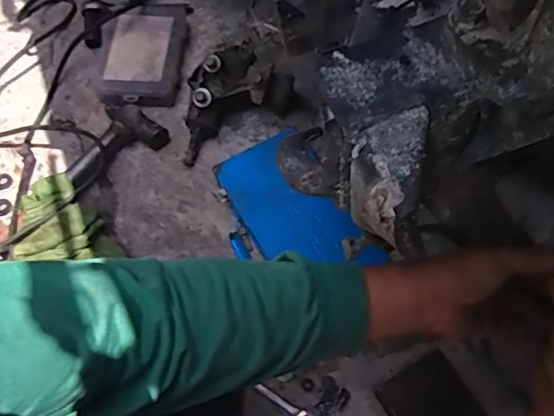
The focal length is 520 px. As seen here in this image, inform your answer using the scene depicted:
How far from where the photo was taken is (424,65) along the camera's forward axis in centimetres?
34.4

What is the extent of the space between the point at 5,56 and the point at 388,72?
0.975 m

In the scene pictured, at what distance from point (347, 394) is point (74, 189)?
0.541 metres

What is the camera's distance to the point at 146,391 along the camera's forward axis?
14.12 inches

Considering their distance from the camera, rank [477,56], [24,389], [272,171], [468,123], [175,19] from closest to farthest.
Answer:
[24,389] < [477,56] < [468,123] < [272,171] < [175,19]

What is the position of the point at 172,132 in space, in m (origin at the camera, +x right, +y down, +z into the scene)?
(-0.178, -0.128, 0.933)

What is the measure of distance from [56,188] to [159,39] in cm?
32.5

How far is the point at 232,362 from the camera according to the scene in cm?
37.7

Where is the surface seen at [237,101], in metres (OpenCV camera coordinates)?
(-0.062, -0.170, 0.869)

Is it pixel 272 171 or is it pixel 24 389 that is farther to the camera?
pixel 272 171

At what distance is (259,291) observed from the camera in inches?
14.90

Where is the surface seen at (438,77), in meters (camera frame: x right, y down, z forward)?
(0.105, -0.083, 0.337)

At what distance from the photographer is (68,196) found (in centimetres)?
85.9

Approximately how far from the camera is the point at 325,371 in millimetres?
740

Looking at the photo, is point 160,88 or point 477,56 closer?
point 477,56

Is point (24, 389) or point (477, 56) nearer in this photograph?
point (24, 389)

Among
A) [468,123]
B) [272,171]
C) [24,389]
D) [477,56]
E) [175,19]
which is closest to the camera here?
[24,389]

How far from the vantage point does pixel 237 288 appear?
0.375 m

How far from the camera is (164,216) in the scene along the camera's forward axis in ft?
2.816

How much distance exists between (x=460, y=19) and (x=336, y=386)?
0.541 meters

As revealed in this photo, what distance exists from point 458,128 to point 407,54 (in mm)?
69

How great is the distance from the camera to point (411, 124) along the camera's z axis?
1.074 feet

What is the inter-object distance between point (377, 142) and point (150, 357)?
0.212m
